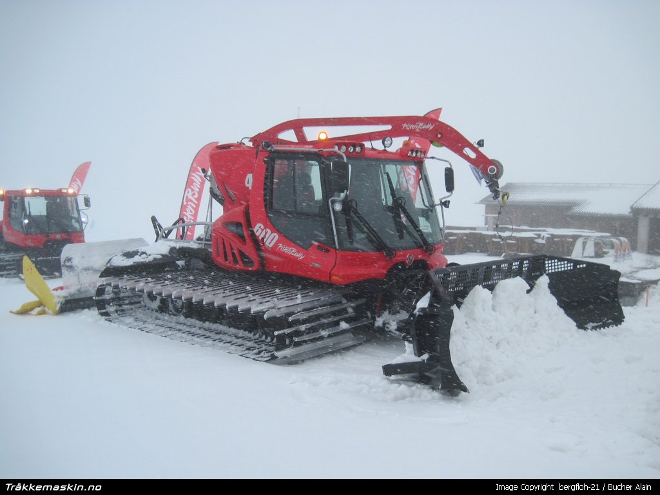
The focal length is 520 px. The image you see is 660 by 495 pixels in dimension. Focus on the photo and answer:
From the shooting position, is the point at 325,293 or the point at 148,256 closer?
the point at 325,293

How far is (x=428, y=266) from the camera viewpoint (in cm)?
580

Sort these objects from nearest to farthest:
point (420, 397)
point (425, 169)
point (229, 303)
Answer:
point (420, 397), point (229, 303), point (425, 169)

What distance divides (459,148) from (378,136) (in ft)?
3.49

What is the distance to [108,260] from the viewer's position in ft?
25.0

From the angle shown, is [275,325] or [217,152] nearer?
[275,325]

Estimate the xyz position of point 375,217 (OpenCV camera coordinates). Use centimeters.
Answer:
(49, -32, 552)

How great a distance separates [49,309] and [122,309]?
1.30 meters

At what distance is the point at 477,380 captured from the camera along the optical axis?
4.11 m

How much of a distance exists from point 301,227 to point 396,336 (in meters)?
1.55

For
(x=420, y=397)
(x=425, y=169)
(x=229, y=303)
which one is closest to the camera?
(x=420, y=397)

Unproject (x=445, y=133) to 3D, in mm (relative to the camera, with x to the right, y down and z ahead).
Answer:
(1262, -1255, 5676)

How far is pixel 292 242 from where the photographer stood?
5707 mm

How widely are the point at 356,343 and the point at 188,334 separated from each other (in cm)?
204

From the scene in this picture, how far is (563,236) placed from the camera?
17125 mm

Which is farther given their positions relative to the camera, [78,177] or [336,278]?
[78,177]

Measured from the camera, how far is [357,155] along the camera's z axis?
5527 millimetres

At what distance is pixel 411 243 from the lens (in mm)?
5664

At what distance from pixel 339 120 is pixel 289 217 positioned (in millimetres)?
1550

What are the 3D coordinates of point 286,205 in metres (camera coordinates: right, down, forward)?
(-0.49, -0.47, 5.80)

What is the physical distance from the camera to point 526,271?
541 cm

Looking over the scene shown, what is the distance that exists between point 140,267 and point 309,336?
3.21m

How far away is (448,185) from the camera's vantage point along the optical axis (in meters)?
6.26
